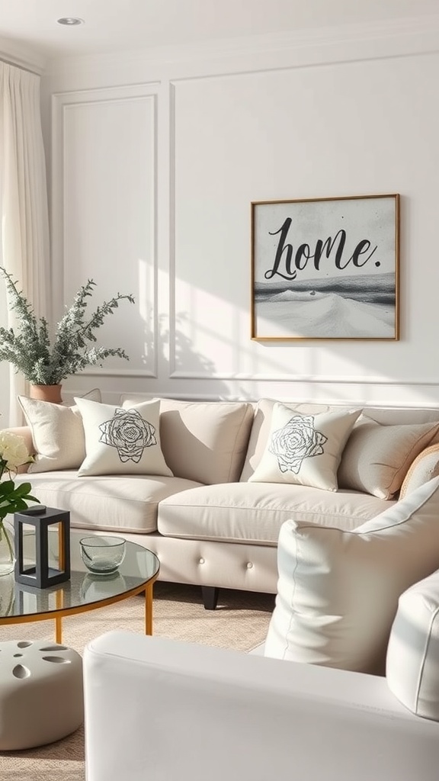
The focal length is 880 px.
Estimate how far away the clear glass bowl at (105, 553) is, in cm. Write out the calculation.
Opposite edges: (80, 553), (124, 553)
True span ≈ 13.5 cm
Apparent span = 124 − 80 = 44 px
Depth = focal length × true span / apparent span = 880 × 13.5 / 44 = 270.0 cm
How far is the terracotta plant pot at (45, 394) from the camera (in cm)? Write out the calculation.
Opposite edges: (29, 394), (61, 394)
True span ≈ 17.6 cm
Apparent span = 61 − 29 = 32 px
Depth = focal length × true span / apparent span = 880 × 17.6 / 32 = 484.0 cm
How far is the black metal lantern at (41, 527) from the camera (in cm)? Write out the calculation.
Opposite edges: (44, 508), (43, 589)
True span ≈ 24.5 cm
Apparent span = √((44 − 43)² + (589 − 508)²) = 81 px
Depth = focal length × true span / apparent span = 880 × 24.5 / 81 = 266.2 cm
